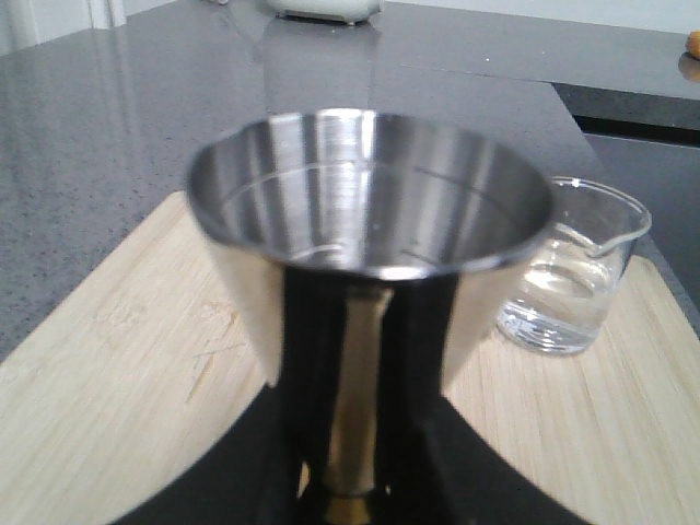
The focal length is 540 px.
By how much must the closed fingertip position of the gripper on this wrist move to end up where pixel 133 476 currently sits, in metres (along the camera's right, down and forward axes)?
(-0.065, 0.038, 0.048)

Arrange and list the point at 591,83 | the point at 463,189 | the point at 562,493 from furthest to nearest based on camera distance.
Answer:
the point at 591,83, the point at 562,493, the point at 463,189

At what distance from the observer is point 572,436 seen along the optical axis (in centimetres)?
19.1

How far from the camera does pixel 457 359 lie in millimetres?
68

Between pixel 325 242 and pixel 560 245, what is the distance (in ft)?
0.48

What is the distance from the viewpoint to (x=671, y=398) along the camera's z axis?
0.21m

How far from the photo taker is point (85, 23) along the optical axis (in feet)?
2.42

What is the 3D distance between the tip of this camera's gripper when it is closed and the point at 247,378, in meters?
0.10

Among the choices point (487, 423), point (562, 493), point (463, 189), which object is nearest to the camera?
point (463, 189)

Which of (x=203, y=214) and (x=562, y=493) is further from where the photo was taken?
(x=562, y=493)

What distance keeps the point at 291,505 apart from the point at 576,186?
0.613 feet

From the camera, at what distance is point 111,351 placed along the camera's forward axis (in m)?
0.21

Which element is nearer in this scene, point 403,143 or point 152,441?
point 403,143

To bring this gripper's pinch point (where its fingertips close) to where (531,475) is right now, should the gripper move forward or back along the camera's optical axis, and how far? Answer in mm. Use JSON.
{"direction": "forward", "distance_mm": 61}

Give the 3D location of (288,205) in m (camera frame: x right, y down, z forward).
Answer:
(-0.010, -0.006, 0.085)

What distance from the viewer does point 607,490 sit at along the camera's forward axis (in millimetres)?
175

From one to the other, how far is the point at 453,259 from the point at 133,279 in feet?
0.64

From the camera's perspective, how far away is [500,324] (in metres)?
0.24

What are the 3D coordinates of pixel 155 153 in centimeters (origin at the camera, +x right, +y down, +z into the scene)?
(-14.8, -6.6, 41.1)

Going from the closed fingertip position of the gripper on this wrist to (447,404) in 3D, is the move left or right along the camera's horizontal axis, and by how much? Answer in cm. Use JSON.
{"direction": "right", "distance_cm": 1.7}

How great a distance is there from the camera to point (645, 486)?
177 mm

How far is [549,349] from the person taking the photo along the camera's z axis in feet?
0.74

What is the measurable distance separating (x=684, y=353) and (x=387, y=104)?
1.307 feet

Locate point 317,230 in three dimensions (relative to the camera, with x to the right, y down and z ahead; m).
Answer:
(-0.005, -0.002, 0.088)

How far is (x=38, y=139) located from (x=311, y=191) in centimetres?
40.7

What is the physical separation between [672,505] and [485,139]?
0.16 m

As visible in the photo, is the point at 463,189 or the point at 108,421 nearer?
the point at 463,189
